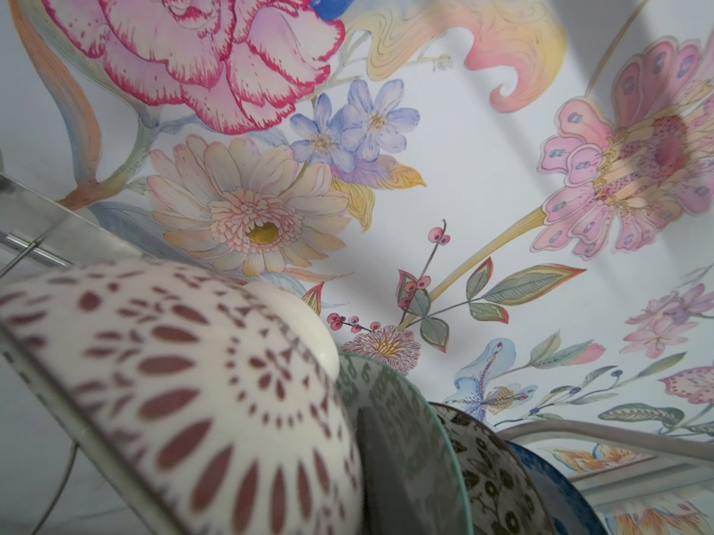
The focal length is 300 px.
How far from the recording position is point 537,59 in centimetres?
17.4

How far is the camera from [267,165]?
19.2cm

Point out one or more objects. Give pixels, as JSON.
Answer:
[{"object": "brown-patterned bowl", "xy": [179, 398]}]

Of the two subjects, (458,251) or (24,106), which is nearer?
(24,106)

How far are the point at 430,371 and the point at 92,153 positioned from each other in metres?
0.36

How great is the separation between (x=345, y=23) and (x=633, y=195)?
0.778 feet

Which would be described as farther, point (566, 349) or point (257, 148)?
point (566, 349)

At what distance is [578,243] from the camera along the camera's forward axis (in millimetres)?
259

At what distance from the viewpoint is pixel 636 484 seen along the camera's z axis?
19.35 inches

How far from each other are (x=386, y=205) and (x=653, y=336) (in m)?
0.33

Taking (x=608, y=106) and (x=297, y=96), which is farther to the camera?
(x=608, y=106)

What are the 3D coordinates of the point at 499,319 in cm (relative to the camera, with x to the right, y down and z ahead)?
(14.1, 4.8, 31.3)

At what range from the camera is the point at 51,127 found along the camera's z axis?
0.533ft

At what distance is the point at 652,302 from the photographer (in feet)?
1.01

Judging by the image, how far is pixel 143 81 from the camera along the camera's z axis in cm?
15.6

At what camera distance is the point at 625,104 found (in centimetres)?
19.4

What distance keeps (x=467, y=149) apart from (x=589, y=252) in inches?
5.96

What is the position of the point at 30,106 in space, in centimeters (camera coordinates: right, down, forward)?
(-18.9, -8.7, 15.5)
